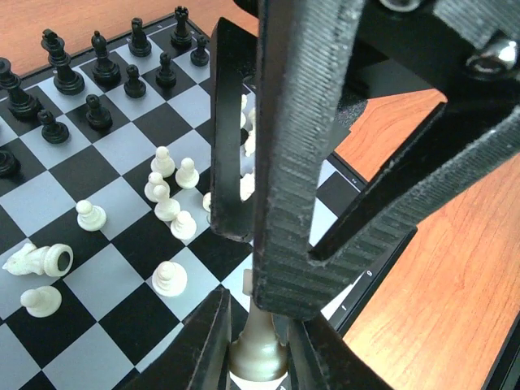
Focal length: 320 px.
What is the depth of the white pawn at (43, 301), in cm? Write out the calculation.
Real size ≈ 2.0 cm
Opposite edges: (24, 306), (61, 297)
Size in pixels = √((61 - 24)² + (306 - 297)²) = 38 px
Distance from the camera = focal length · real size / size in pixels = 320 · 2.0 / 38 = 16.8 cm
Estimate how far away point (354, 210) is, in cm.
7.1
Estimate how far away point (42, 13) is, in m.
0.272
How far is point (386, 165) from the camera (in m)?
0.073
